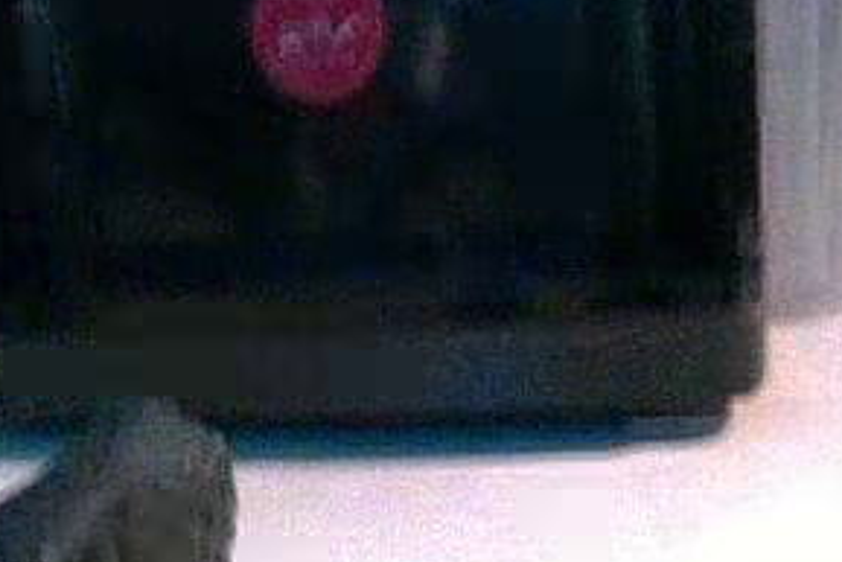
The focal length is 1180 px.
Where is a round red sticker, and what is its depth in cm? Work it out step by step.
Location: (319, 13)
Endpoints: (252, 30), (386, 30)
Size in pixels = 386 - 252 = 134 px
Physical size ≈ 4.5 cm
Depth = focal length * physical size / size in pixels = 1180 * 4.5 / 134 = 39.6 cm
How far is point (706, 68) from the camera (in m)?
0.359
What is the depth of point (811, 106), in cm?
48.7
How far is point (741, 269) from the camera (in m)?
0.361
